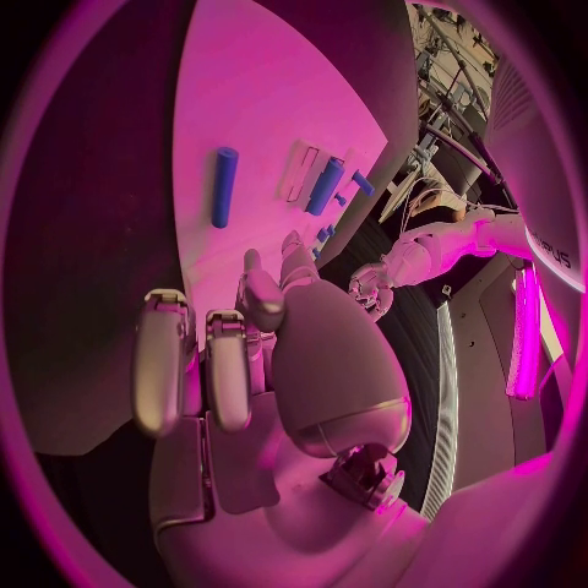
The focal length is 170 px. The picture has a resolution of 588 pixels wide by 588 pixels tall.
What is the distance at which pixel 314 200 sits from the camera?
186 millimetres

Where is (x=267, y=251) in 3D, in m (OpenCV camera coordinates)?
(-0.032, -0.049, 0.238)

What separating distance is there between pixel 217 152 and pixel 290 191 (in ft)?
0.299

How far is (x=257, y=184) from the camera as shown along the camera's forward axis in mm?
137

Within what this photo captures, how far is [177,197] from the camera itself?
0.292ft

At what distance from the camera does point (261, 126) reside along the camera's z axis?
3.80 inches

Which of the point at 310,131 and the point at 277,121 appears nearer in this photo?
the point at 277,121

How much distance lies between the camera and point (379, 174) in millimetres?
382

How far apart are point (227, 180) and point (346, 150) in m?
0.183

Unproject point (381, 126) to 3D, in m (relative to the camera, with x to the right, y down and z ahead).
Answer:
(0.161, -0.233, 0.205)

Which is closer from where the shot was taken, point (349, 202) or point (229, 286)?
point (229, 286)

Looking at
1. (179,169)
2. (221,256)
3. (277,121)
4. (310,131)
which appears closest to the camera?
(179,169)

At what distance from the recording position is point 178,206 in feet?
0.308

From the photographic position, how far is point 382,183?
47.8cm

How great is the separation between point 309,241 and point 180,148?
0.941 ft

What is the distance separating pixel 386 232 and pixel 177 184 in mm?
2601

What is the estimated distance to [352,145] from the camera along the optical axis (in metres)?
0.189

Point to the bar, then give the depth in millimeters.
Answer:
(224,186), 98 millimeters
